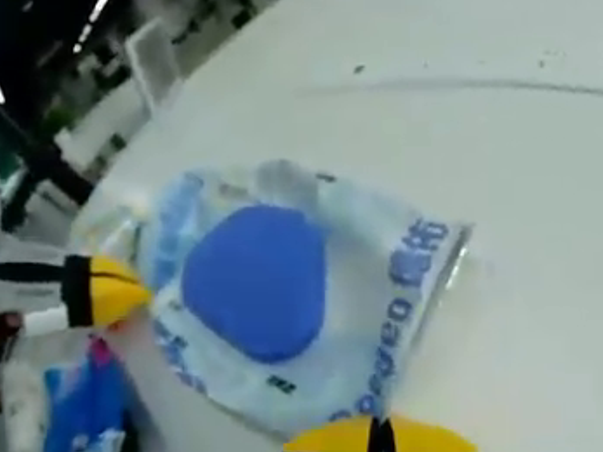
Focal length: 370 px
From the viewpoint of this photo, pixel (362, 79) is 0.267 m away.
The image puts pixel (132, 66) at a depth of 1.126 m.
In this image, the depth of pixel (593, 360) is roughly 0.083 m.
